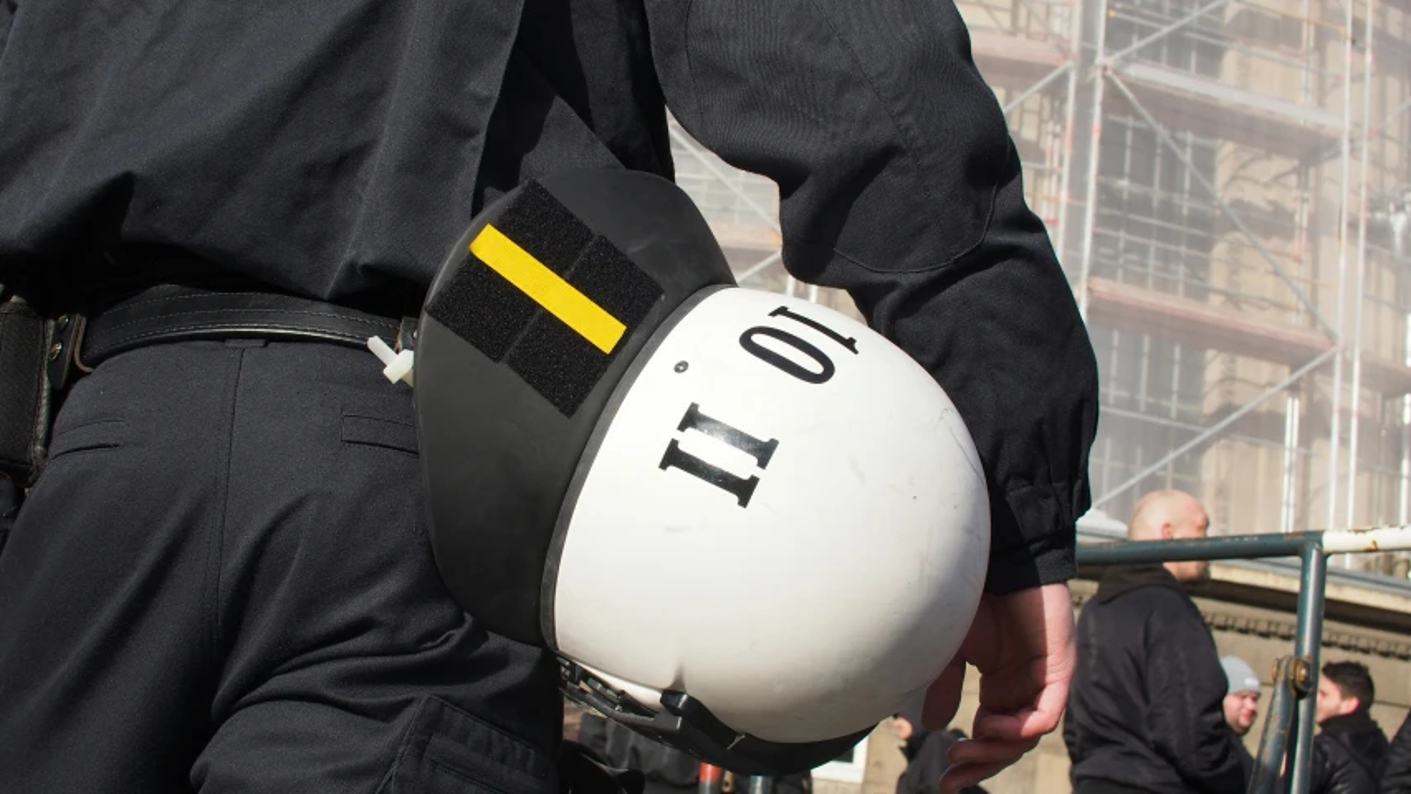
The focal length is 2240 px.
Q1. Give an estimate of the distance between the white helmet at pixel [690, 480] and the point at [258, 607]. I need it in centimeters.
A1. Around 24.0 cm, point to point.

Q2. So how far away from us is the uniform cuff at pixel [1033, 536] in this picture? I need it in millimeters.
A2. 1299 mm, roughly.

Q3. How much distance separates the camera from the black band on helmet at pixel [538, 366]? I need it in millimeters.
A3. Somewhere near 1199 mm.

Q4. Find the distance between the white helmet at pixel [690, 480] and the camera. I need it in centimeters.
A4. Approximately 117.4 cm.

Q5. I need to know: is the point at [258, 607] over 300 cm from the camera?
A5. No.

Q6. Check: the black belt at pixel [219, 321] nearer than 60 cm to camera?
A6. No.

